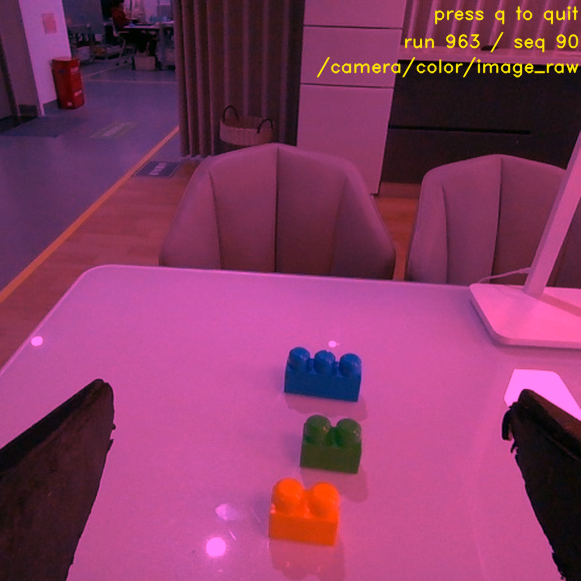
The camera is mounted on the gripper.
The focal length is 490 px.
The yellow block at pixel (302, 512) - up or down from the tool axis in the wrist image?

Down

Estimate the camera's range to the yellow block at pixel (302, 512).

43.0 cm

